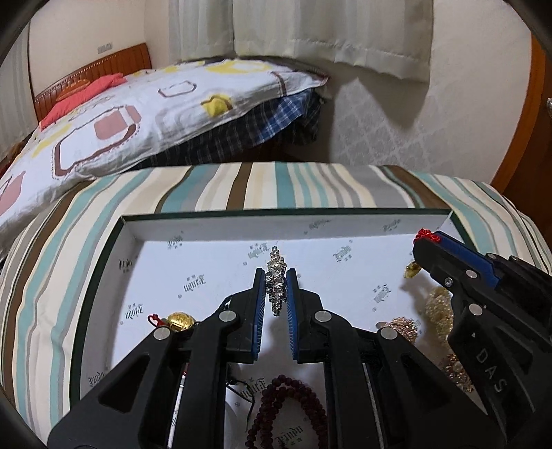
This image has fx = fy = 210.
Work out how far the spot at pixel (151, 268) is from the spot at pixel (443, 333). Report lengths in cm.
25.1 cm

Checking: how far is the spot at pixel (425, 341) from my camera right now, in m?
0.118 m

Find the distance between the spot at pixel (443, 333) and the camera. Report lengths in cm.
11.1 cm

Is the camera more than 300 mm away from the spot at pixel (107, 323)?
no

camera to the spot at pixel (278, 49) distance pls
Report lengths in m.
0.616 m

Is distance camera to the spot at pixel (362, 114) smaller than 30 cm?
no

